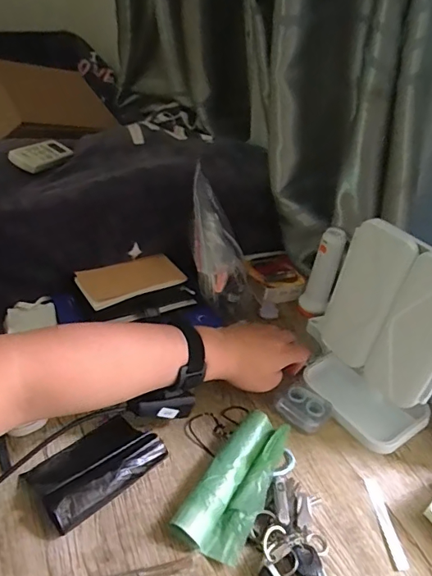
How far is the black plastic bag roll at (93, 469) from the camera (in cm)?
47.0
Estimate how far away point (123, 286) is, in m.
0.608
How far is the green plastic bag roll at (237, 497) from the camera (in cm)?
46.6
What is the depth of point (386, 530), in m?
0.451
